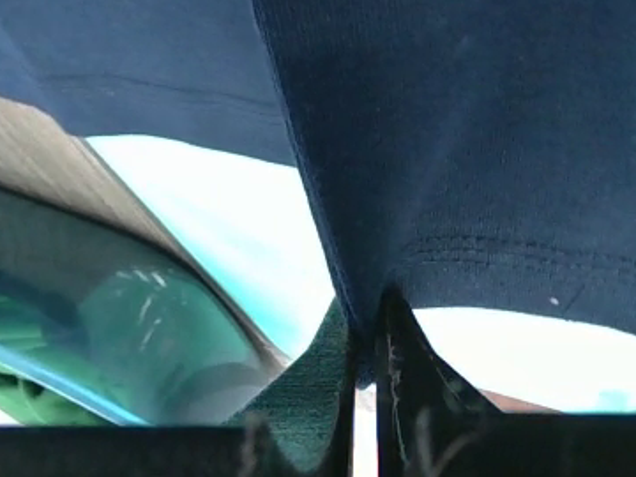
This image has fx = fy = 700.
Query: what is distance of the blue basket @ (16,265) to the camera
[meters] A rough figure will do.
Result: That's 0.31 meters.
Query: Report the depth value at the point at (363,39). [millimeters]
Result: The point at (363,39) sits about 141 millimeters away.
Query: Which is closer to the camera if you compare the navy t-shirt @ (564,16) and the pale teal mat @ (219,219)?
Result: The navy t-shirt sits closer.
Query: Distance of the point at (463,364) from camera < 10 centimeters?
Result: No.
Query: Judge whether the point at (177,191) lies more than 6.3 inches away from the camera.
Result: Yes.
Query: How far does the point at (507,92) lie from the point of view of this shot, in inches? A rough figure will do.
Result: Its depth is about 6 inches.
